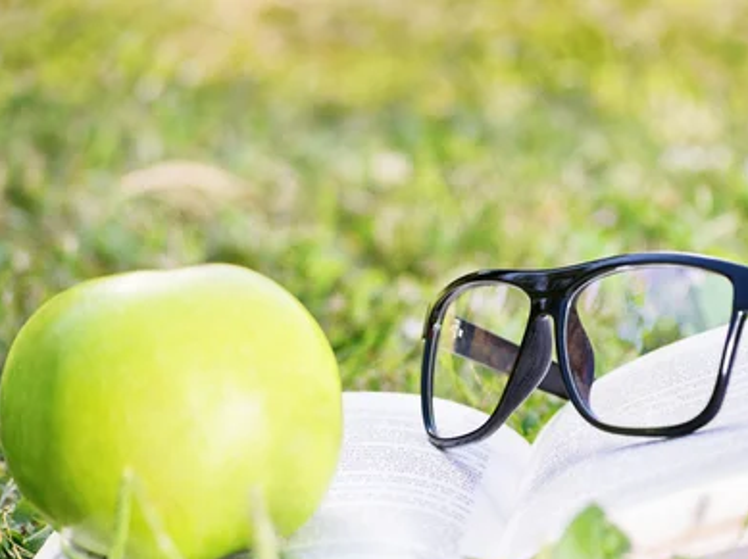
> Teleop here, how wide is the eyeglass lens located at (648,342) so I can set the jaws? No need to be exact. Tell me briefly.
Around 49mm across.
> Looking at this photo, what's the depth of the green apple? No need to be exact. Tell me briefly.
That's 468mm.
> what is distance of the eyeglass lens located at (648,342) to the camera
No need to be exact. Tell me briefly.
It's 590mm away.
